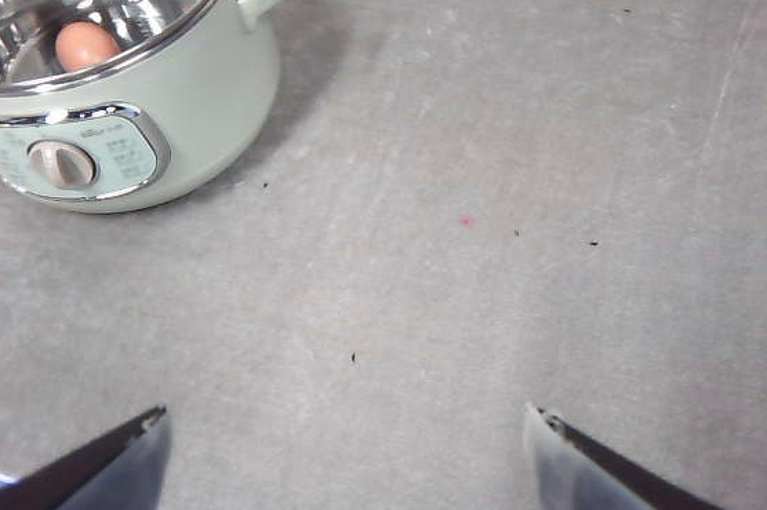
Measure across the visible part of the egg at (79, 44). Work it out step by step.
True size ≈ 4.1 cm
Opposite edges: (57, 53), (110, 33)
Size in the image = √((110 - 57)² + (53 - 33)²) = 57 px
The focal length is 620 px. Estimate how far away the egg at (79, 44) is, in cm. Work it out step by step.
Depth = focal length · true size / size in the image = 620 · 4.1 / 57 = 44.6 cm
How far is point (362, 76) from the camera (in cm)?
52.7
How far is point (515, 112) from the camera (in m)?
0.49
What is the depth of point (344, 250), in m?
0.45
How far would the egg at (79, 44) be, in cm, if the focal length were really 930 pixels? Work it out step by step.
Depth = focal length · true size / size in the image = 930 · 4.1 / 57 = 66.9 cm
